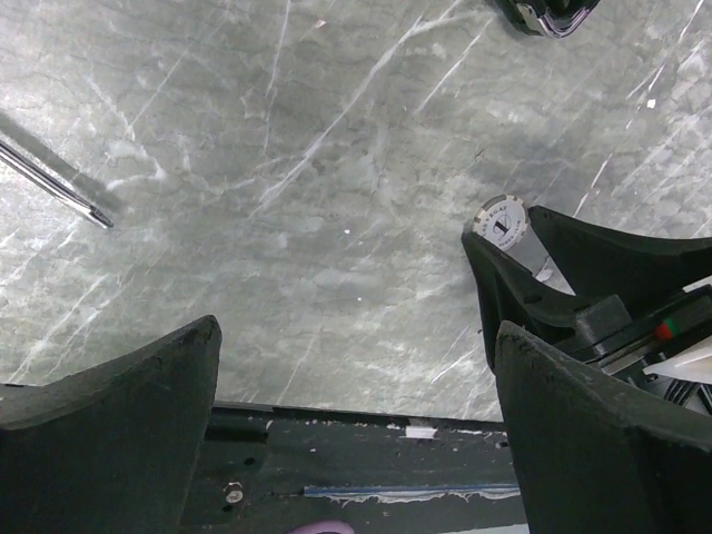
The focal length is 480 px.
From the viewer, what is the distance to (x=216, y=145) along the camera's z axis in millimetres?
211

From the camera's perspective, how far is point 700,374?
0.507ft

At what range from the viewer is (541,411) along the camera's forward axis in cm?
10.4

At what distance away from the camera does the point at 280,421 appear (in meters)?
0.299

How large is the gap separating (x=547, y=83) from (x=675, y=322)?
14.9cm

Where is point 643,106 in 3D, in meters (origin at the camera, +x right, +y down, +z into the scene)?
(0.179, -0.100, 0.288)

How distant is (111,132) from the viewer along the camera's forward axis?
0.195 meters

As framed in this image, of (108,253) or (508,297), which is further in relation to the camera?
(508,297)

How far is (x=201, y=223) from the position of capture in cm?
22.5

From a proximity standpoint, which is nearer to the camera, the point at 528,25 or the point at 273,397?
the point at 528,25

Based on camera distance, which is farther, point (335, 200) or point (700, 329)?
point (335, 200)

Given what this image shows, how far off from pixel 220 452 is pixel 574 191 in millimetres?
270

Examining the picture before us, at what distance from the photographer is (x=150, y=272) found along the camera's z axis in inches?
8.94

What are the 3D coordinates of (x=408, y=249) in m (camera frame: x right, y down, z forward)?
(0.031, -0.010, 0.275)

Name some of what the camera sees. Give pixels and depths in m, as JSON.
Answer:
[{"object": "thin metal rod", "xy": [12, 154], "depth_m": 0.184}]

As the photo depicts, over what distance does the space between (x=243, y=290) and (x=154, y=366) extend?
0.145 m

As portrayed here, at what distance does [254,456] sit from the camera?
295mm

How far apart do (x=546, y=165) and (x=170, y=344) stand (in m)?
0.243
